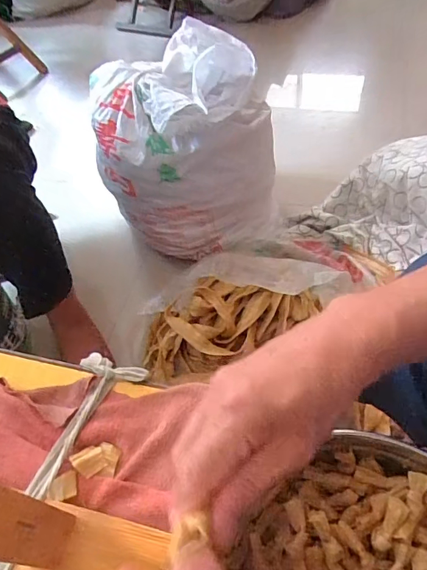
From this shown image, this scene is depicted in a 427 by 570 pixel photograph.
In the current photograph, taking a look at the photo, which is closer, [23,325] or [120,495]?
[120,495]

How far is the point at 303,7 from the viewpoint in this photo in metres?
2.025

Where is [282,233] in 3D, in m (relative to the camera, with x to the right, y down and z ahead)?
(0.151, -0.112, 0.975)

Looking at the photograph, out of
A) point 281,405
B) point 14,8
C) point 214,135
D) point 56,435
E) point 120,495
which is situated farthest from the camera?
point 14,8

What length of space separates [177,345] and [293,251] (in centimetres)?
28.3

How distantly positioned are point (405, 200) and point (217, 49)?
0.450 metres

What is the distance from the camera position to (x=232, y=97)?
80.5 cm

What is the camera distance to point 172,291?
2.928 ft

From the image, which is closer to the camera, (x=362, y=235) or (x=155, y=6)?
(x=362, y=235)

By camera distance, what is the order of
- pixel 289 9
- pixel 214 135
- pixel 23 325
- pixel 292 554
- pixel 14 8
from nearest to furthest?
pixel 292 554 < pixel 214 135 < pixel 23 325 < pixel 289 9 < pixel 14 8

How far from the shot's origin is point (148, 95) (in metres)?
0.740

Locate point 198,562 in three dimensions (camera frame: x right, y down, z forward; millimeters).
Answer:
(-6, 119, 195)

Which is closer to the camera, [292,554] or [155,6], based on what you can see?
[292,554]

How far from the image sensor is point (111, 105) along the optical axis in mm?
816

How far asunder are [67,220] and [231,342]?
1278mm

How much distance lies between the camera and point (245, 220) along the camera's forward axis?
0.954 metres

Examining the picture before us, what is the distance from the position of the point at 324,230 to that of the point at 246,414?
0.758 metres

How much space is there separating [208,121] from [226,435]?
0.599 meters

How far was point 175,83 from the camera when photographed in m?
0.797

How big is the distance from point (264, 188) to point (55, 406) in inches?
27.84

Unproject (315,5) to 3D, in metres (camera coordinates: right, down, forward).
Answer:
(0.473, -1.299, 2.043)

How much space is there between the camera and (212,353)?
2.498ft

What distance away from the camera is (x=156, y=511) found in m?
0.320
